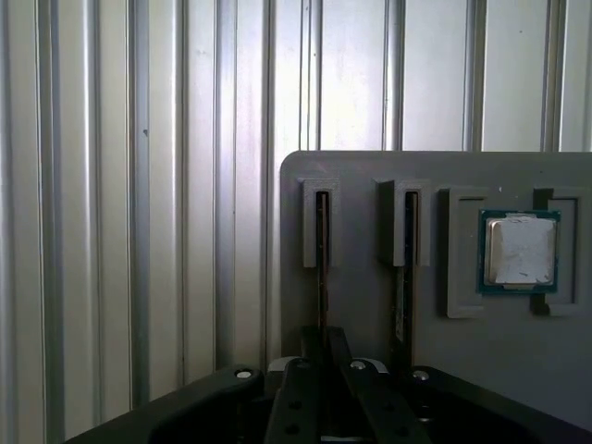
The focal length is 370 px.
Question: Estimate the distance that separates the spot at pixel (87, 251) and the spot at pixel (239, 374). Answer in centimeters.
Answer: about 10.5 cm

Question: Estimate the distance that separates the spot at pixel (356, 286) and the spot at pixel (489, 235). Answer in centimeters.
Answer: about 6.1 cm

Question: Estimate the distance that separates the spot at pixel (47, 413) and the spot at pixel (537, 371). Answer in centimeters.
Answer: about 23.3 cm

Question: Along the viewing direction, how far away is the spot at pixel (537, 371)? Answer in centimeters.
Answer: about 17.3 cm

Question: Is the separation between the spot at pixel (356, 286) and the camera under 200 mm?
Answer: yep

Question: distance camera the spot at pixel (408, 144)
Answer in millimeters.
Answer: about 171 mm

